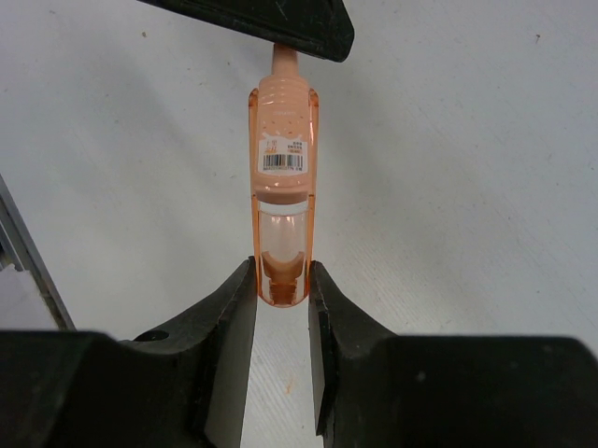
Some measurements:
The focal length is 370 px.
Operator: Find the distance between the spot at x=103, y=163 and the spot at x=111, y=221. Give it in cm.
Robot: 6.3 cm
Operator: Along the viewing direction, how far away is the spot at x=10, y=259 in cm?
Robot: 35.9 cm
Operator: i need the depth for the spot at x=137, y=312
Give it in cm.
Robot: 34.0 cm
